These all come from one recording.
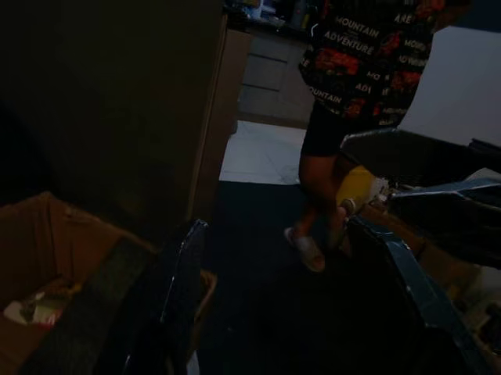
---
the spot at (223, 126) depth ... 66.1cm
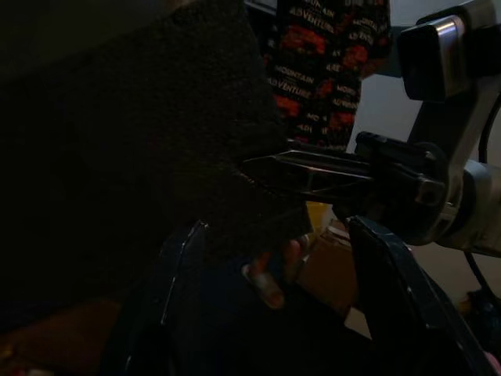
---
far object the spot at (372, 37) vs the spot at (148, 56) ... The spot at (372, 37)
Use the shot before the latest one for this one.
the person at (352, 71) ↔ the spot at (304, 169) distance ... 33.4cm
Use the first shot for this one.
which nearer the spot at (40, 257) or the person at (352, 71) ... The spot at (40, 257)
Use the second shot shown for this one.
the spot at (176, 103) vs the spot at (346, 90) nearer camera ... The spot at (176, 103)
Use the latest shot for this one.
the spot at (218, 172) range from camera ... 16.8cm
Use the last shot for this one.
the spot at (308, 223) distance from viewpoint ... 18.3cm
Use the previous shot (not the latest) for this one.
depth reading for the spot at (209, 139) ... 66.9cm
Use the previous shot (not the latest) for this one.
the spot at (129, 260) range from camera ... 46.3cm
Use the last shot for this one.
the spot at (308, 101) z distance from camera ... 94.9cm
